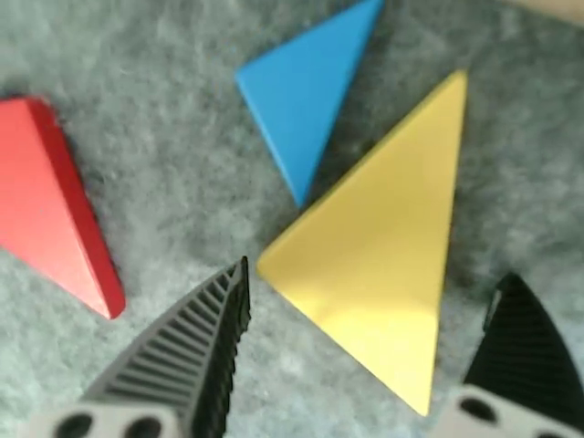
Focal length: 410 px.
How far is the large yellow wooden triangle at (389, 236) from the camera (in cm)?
9.5
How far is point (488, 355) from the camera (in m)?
0.083
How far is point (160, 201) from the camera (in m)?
0.110
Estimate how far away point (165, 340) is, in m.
0.089
